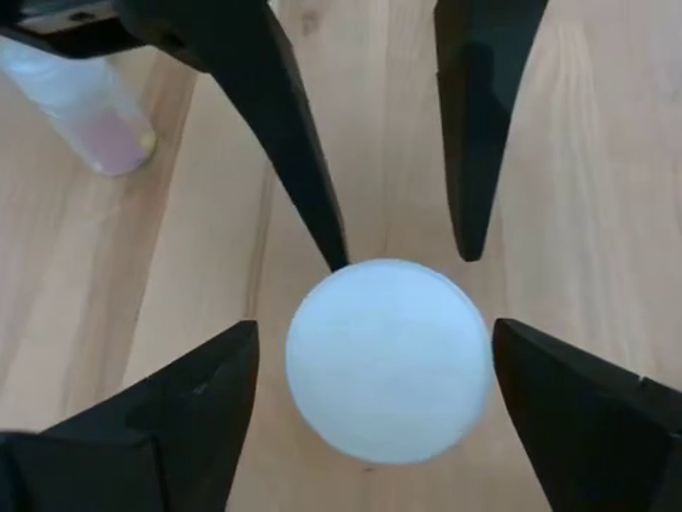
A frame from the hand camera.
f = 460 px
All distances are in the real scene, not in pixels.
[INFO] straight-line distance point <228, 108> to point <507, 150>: 128 mm
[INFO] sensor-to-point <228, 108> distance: 217 mm
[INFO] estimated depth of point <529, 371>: 90 mm
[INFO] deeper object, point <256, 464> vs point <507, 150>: point <507, 150>
